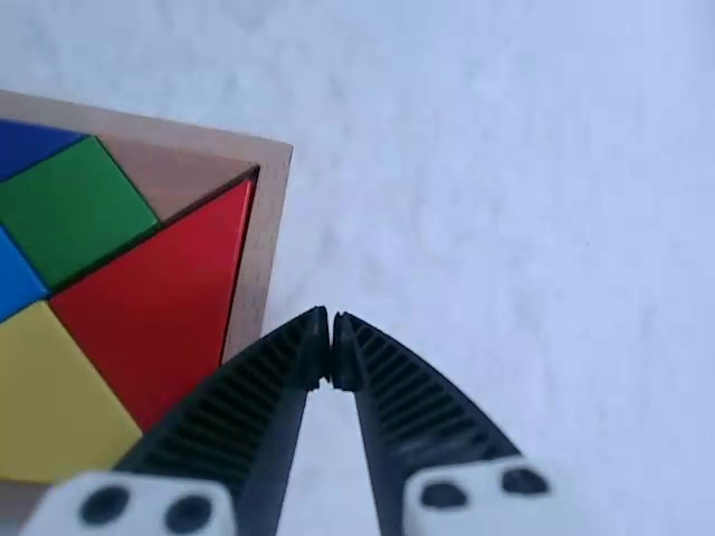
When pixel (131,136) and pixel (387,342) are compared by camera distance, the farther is pixel (131,136).
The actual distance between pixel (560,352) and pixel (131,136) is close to 16.9 cm.
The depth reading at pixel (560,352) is 18.3 cm.
